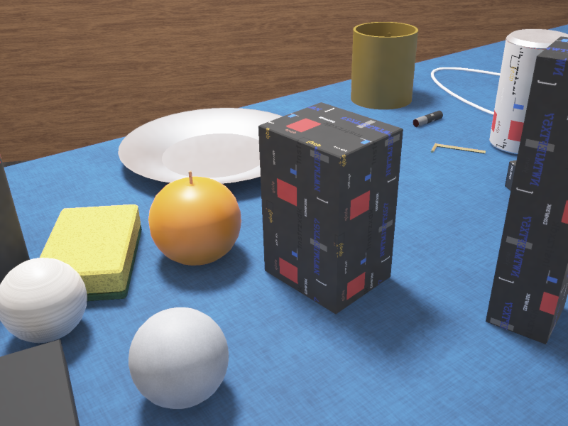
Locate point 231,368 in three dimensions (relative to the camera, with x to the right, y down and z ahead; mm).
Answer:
(-34, 100, 386)

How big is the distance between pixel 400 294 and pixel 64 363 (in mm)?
238

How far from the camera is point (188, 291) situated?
0.46 m

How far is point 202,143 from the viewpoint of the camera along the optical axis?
68.7 cm

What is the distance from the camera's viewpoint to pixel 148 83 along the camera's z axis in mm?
2723

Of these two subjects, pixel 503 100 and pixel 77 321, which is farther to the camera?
pixel 503 100

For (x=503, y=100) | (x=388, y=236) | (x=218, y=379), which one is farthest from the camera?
(x=503, y=100)

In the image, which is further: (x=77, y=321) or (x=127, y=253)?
(x=127, y=253)

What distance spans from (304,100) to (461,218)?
13.50 inches

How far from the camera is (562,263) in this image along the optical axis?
0.37 metres

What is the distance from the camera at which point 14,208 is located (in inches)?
18.16

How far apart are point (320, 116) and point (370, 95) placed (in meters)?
0.37

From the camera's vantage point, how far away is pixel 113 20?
256.8 cm

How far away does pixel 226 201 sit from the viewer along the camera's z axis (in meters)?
0.46

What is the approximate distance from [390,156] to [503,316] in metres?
0.13

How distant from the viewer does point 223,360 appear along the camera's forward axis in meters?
0.34

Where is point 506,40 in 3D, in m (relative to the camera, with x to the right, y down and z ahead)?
(0.229, -0.177, 0.618)

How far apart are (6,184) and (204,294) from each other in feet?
0.55

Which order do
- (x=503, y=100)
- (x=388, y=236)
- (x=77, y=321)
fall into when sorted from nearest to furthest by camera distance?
(x=77, y=321) < (x=388, y=236) < (x=503, y=100)

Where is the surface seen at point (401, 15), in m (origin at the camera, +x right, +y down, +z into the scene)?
(0.536, -0.899, 2.739)

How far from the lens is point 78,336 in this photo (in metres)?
0.42

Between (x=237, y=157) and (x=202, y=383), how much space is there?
0.36 m
